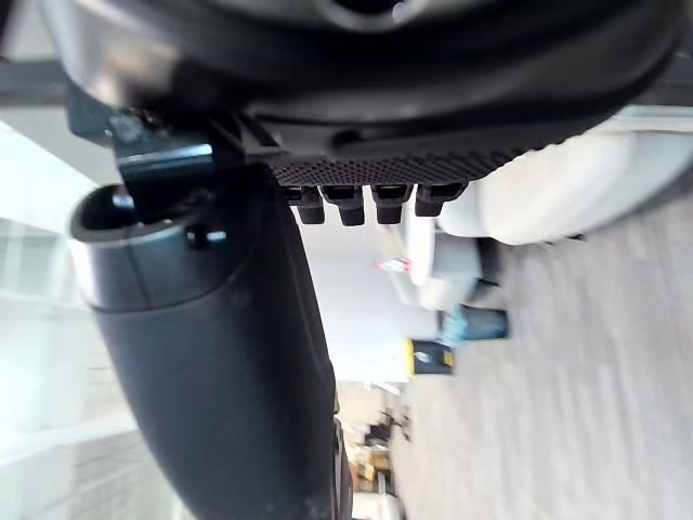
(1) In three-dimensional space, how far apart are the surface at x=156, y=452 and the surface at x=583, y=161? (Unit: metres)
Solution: ~0.801 m.
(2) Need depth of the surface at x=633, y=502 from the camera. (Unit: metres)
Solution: ~0.919 m.
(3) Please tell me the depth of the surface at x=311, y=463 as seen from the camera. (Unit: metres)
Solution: ~0.069 m.
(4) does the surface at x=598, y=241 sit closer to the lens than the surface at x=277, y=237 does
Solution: No.
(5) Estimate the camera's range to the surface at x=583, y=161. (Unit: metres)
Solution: ~0.647 m.
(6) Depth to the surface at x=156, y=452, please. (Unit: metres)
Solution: ~0.061 m.
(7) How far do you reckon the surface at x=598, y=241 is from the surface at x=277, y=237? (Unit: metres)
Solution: ~1.318 m.
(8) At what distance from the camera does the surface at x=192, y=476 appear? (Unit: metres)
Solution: ~0.062 m.
